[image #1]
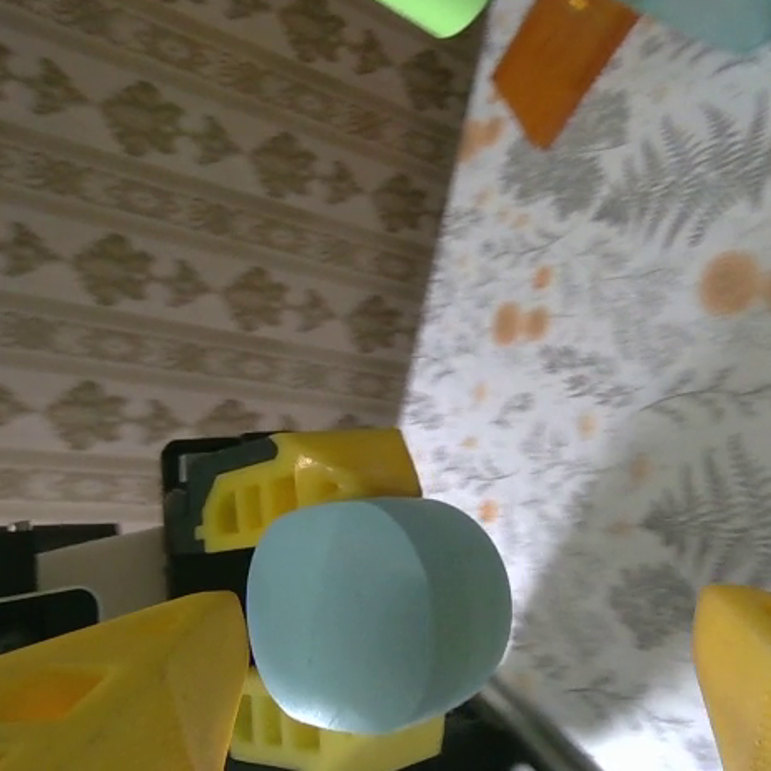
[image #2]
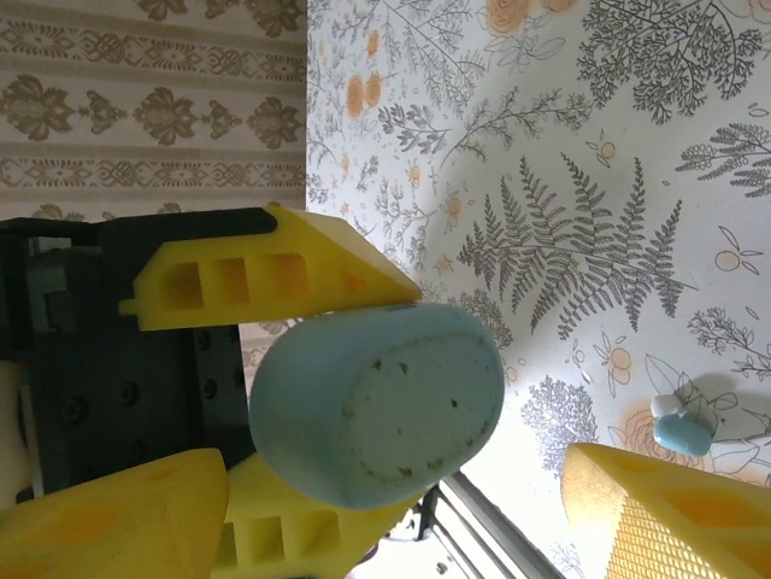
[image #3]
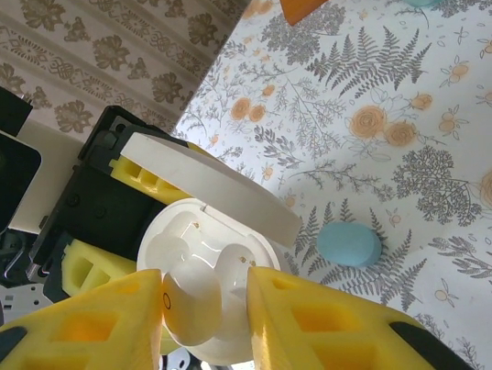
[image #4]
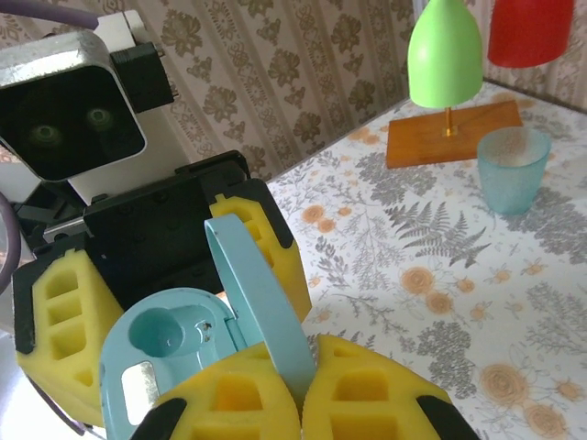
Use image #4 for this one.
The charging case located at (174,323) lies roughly 4.4 centimetres from the fingertips.
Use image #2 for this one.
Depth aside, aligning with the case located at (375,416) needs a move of 0.4 centimetres to the left and 1.3 centimetres up.
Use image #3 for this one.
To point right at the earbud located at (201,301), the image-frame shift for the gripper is down.
